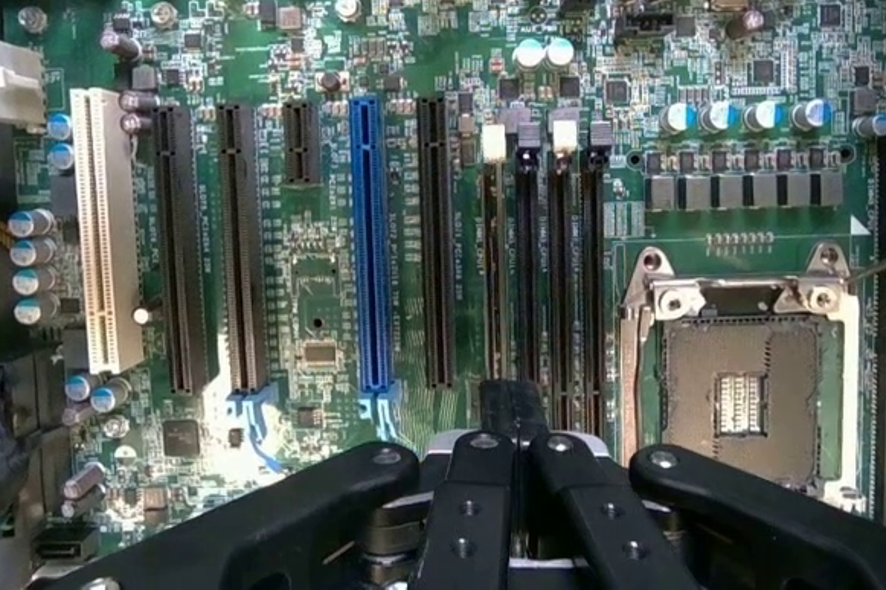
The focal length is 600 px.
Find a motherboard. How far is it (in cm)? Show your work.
Location: (345, 194)
Opposite edges: (25, 239), (878, 195)
Apparent size = √((878 − 25)² + (239 − 195)²) = 854 px
Physical size ≈ 27.2 cm
Depth = focal length × physical size / apparent size = 600 × 27.2 / 854 = 19.1 cm
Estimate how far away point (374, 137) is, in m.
0.186
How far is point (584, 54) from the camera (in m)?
0.188
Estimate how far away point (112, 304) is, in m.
0.182
